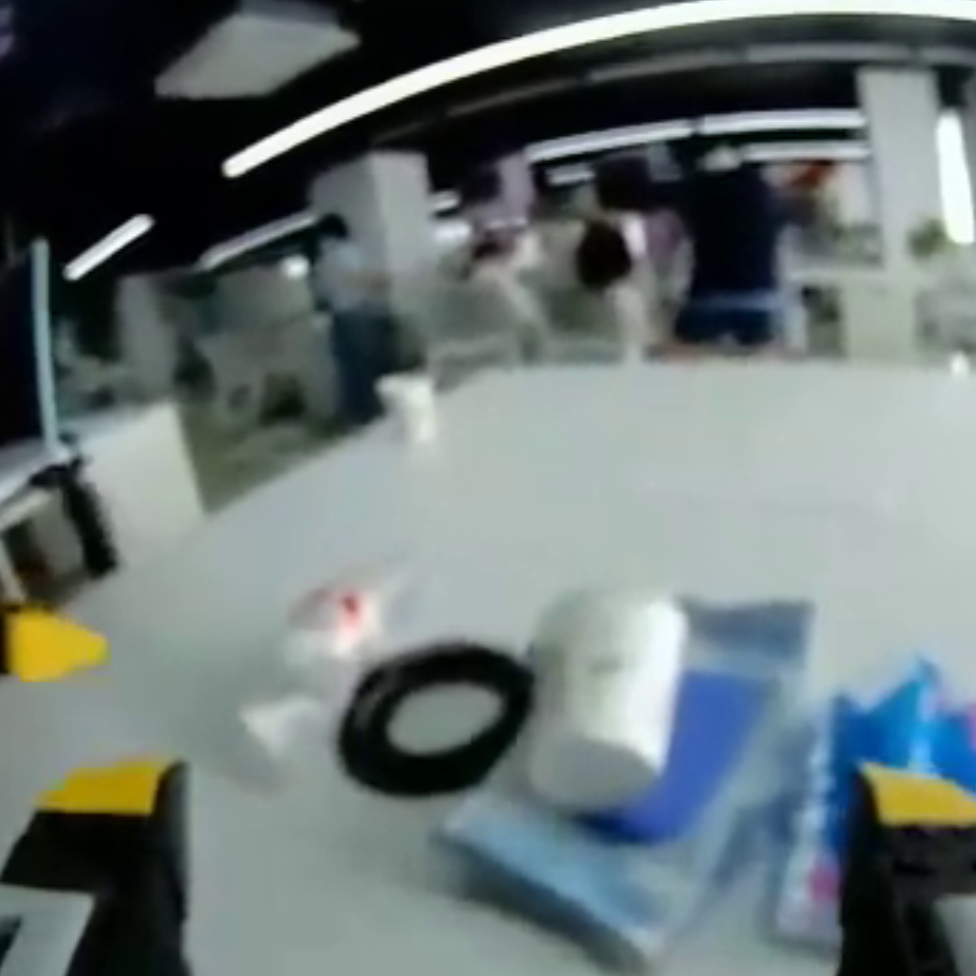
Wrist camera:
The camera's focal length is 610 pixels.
Looking at the white cylindrical roll at x=606, y=649, how wide is it? Tell me briefly.
About 5.6 centimetres, judging by the image.
depth from camera for the white cylindrical roll at x=606, y=649
Answer in a sentence.
The camera is 24.1 centimetres from the white cylindrical roll at x=606, y=649.
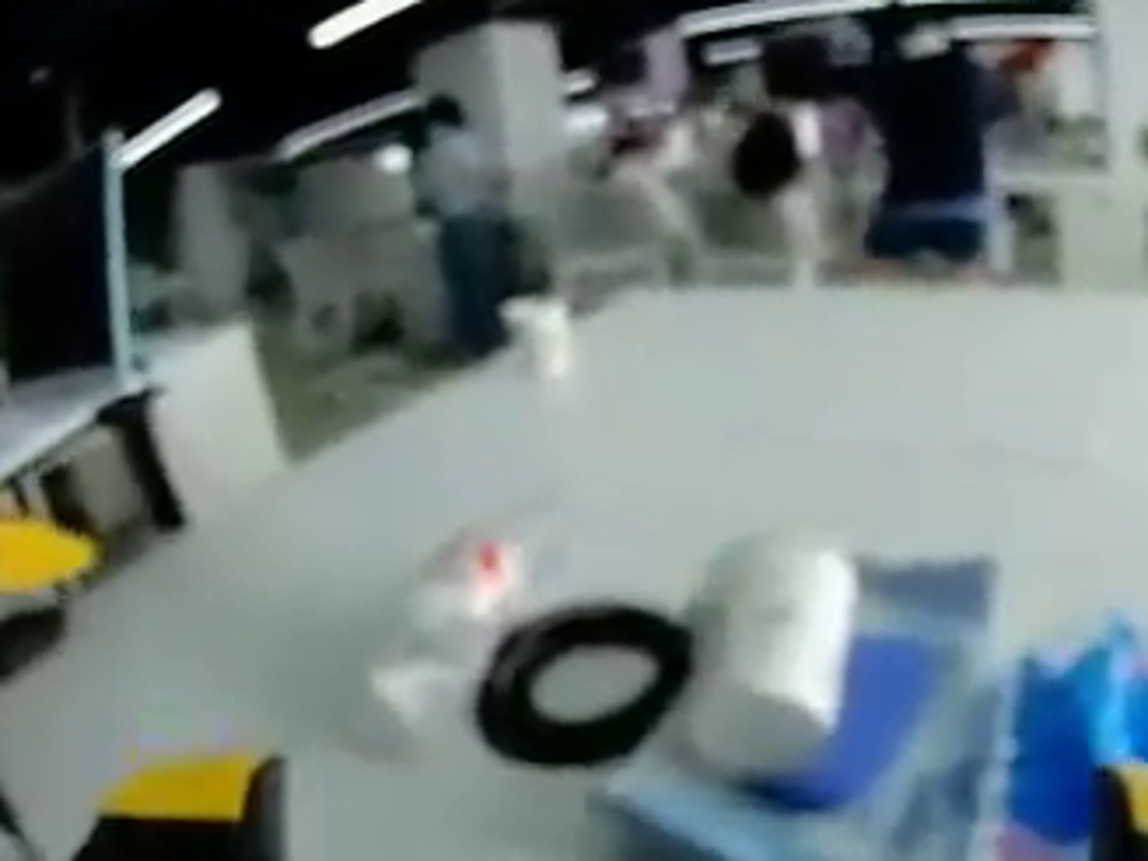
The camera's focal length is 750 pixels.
depth from camera for the white cylindrical roll at x=775, y=610
Answer in a sentence.
The camera is 27.9 centimetres from the white cylindrical roll at x=775, y=610.
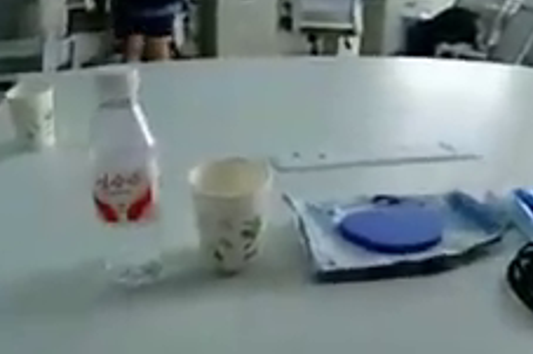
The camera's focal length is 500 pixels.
depth from camera for the paper cup at x=221, y=214
Answer in a sentence.
The camera is 38.5 centimetres from the paper cup at x=221, y=214.
